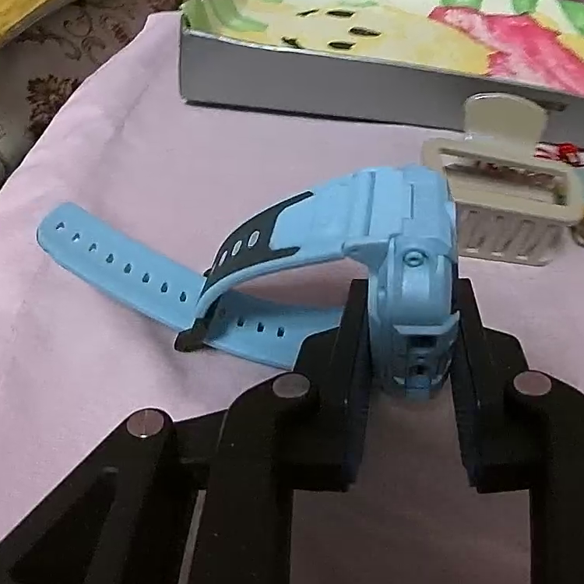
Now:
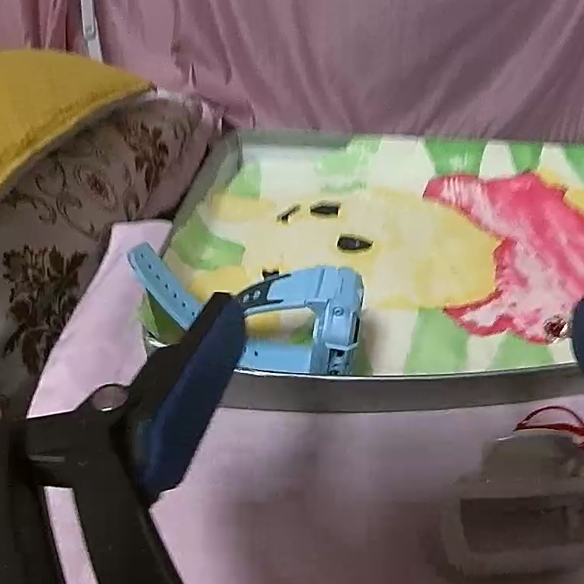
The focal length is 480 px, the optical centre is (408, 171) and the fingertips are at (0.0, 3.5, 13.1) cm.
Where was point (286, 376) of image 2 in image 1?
[299, 54]
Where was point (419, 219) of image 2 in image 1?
[423, 28]
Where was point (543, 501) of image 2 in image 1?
[515, 166]
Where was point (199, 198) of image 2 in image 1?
out of view
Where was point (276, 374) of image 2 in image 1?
[292, 52]
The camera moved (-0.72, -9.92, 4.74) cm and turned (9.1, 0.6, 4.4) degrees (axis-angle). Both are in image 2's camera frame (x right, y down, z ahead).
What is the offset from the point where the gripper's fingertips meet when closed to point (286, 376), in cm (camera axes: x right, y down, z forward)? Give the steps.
Same point in image 1: (299, 54)
Lens distortion: too large to triangulate
Depth by eye ≈ 19.2 cm
Right of the camera ≈ -5.4 cm
Down from the camera ≈ 9.0 cm
From the fingertips = (right, down, depth) - fingertips = (-5.4, 9.0, 19.2) - (0.0, 3.5, 13.1) = (-5.4, 5.5, 6.1) cm
Between the fingers? no
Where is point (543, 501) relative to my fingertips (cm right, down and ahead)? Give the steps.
Same point in image 1: (515, 166)
Lens distortion: too large to triangulate
Depth by eye ≈ 14.6 cm
Right of the camera ≈ 5.1 cm
Down from the camera ≈ 12.5 cm
From the fingertips = (right, down, depth) - fingertips = (5.1, 12.5, 14.6) - (0.0, 3.5, 13.1) = (5.1, 9.0, 1.5) cm
Between the fingers? no
